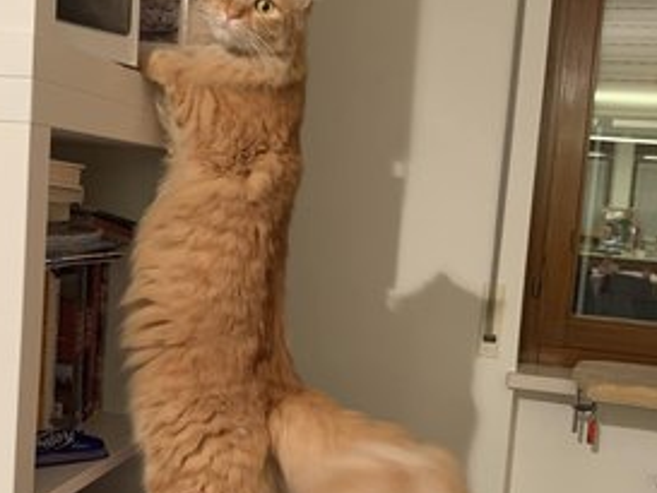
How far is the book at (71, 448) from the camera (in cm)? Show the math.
Edge pixels: (35, 452), (106, 445)
Physical span ~ 9.6 cm
Apparent span = sqrt((106 - 35)**2 + (452 - 445)**2) = 71 px
Focal length ~ 850 px
Distance = focal length * physical span / apparent span = 850 * 9.6 / 71 = 114.9 cm
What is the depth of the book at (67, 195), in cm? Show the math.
Edge pixels: (65, 161), (65, 221)
Physical span ~ 8.1 cm
Apparent span = 221 - 161 = 60 px
Distance = focal length * physical span / apparent span = 850 * 8.1 / 60 = 114.8 cm
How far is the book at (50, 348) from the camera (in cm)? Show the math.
Edge pixels: (53, 271), (44, 430)
Physical span ~ 22.0 cm
Apparent span = sqrt((53 - 44)**2 + (430 - 271)**2) = 159 px
Distance = focal length * physical span / apparent span = 850 * 22.0 / 159 = 117.6 cm
